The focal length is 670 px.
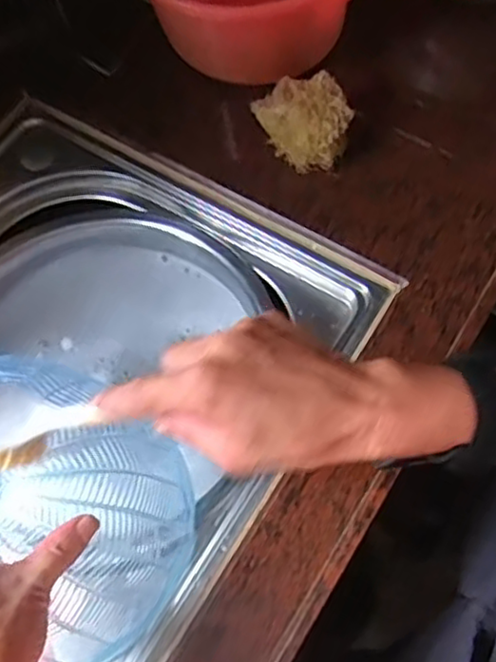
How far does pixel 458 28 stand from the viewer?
0.721 m

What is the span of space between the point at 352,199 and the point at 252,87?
0.532ft

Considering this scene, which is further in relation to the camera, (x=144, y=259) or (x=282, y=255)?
(x=144, y=259)

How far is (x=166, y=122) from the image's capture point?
0.665 meters

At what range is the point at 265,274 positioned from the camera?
628 mm

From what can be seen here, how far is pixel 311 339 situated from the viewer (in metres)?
0.379

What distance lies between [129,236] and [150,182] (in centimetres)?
5.5

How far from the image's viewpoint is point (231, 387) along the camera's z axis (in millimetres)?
348

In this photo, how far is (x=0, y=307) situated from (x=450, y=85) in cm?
54.1

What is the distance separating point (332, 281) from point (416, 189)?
11.5 cm

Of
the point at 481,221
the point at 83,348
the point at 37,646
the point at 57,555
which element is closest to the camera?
the point at 37,646

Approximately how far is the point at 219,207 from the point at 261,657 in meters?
0.391

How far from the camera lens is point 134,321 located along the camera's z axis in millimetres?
670

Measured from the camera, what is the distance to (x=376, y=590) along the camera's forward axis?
3.507 feet

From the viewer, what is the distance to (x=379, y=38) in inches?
30.31

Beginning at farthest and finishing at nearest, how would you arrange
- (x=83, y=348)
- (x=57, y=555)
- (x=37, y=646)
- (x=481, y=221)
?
(x=83, y=348) → (x=481, y=221) → (x=57, y=555) → (x=37, y=646)

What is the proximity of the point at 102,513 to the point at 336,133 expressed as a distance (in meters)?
0.368

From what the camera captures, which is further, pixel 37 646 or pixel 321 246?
pixel 321 246

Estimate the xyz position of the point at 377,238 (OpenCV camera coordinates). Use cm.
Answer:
(11.8, -8.2, 59.6)

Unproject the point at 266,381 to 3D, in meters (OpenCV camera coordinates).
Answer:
(0.011, 0.027, 0.352)

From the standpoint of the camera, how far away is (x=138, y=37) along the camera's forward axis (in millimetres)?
695

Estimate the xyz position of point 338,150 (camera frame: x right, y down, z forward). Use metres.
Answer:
(0.085, -0.163, 0.615)

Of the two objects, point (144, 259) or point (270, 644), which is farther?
point (144, 259)
